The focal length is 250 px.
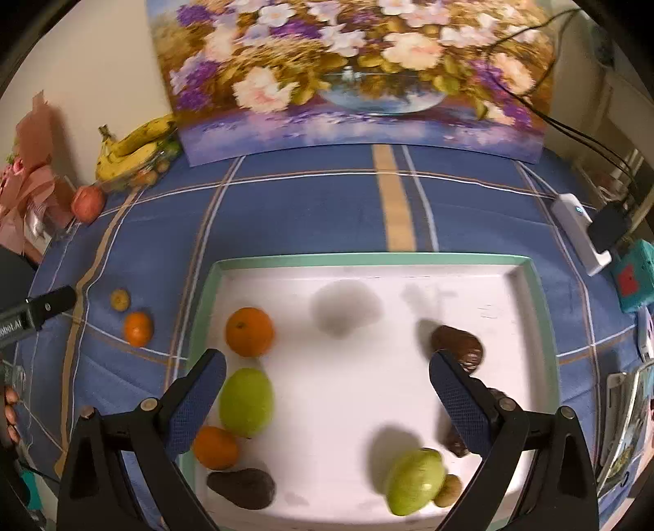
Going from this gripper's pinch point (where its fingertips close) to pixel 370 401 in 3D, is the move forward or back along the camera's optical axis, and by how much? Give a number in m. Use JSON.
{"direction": "forward", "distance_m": 0.039}

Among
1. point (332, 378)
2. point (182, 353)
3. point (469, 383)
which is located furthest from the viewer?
point (182, 353)

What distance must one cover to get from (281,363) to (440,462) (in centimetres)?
13.9

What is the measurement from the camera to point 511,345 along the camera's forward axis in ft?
0.559

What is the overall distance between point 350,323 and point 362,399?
0.061 meters

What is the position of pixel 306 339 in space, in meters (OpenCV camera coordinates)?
(-0.015, 0.047, 0.196)

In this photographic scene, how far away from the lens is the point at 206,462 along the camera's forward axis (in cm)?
13.2

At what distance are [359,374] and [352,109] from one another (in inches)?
12.32

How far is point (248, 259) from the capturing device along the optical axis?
205mm

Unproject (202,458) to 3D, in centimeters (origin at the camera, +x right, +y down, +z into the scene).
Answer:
(-9.0, 13.0, 13.3)

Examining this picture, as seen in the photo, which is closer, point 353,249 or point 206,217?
point 353,249

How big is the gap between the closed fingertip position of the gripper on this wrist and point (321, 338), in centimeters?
6.7

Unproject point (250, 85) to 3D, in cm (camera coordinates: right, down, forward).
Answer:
(-10.0, -26.1, 25.0)

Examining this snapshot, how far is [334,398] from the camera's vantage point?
17.2 centimetres

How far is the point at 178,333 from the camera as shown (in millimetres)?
211

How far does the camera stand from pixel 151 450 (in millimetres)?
43

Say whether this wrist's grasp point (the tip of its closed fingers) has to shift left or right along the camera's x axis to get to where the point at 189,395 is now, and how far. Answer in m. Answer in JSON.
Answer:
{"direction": "left", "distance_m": 0.048}

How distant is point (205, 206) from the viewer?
284 millimetres

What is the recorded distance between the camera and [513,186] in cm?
25.8

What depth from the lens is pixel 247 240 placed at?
24.7cm

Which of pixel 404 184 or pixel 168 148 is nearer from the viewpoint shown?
pixel 404 184

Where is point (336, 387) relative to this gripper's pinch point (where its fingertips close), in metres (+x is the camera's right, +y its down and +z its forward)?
(0.007, 0.043, 0.047)

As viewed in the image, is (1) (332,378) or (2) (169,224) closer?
(1) (332,378)

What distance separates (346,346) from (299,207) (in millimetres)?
153

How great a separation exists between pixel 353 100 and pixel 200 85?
0.714ft

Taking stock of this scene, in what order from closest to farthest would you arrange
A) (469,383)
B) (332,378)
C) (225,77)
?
(469,383)
(332,378)
(225,77)

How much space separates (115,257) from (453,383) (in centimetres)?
40.8
